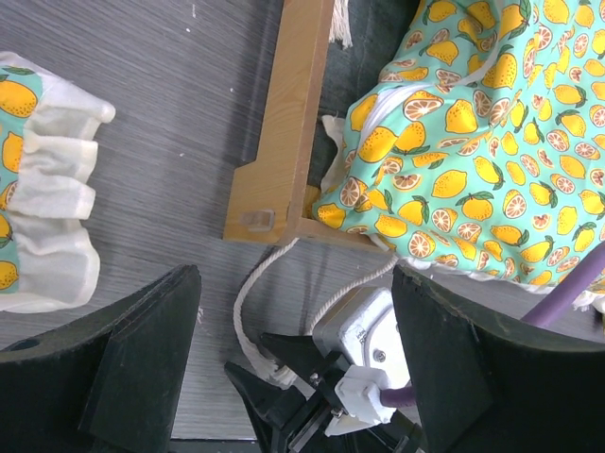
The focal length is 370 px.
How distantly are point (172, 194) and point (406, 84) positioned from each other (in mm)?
189

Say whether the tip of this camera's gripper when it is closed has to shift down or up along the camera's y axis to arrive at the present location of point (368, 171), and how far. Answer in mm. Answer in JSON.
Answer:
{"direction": "up", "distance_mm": 49}

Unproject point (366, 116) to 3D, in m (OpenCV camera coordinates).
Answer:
(0.034, -0.061, 0.203)

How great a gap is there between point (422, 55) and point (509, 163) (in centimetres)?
10.1

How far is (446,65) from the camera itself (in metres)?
0.234

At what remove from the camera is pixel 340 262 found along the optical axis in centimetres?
37.4

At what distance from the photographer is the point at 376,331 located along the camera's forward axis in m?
0.167

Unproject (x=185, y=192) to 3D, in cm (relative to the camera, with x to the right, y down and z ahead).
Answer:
(-9.4, -2.9, 29.5)

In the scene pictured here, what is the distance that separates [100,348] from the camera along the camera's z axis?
0.243 ft

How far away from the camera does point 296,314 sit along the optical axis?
0.347 meters

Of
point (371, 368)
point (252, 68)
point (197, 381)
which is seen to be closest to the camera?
point (371, 368)

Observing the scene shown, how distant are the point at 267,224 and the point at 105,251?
0.414 feet

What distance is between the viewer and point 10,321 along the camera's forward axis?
23.7 centimetres

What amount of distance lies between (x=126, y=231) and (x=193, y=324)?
0.538 feet

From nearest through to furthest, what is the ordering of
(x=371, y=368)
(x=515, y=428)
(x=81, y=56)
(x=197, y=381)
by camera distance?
(x=515, y=428), (x=371, y=368), (x=81, y=56), (x=197, y=381)

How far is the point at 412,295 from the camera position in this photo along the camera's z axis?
0.122 meters

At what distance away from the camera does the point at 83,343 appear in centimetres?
7.2

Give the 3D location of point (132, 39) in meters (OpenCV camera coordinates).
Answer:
(-0.128, -0.142, 0.275)

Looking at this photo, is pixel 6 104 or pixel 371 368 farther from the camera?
pixel 6 104

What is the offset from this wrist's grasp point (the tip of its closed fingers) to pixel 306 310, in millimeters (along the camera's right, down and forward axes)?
(7, 59, 204)

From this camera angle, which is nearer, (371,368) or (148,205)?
(371,368)

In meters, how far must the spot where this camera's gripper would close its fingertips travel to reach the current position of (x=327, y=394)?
0.077

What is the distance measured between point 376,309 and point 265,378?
7.69 inches

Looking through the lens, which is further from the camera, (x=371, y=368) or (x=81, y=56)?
(x=81, y=56)

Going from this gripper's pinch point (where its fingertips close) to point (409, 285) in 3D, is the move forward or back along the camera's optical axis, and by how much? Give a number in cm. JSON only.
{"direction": "back", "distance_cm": 2.5}

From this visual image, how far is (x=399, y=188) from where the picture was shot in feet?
0.817

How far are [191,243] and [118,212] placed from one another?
58 millimetres
